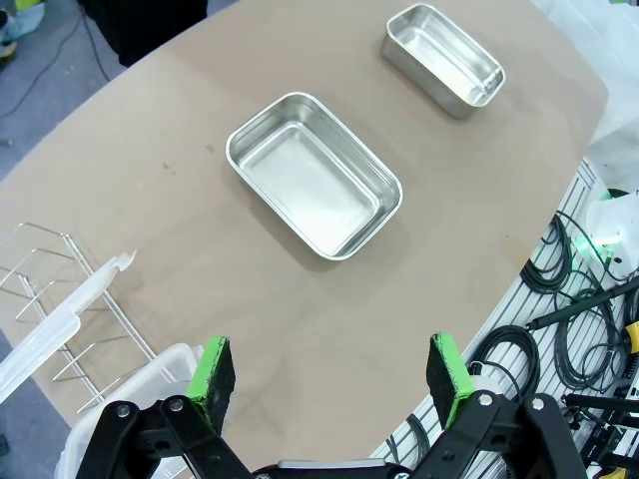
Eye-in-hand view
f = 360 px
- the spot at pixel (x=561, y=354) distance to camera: 606 millimeters.
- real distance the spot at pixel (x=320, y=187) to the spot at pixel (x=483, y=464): 588 millimeters.
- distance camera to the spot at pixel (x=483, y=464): 544 millimeters.
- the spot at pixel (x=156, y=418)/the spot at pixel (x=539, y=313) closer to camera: The spot at pixel (x=156, y=418).
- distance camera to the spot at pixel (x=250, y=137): 413 millimeters.
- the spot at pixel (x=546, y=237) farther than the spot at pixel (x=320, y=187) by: 222 millimeters.
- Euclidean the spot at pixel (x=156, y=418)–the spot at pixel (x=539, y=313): 730 millimeters.
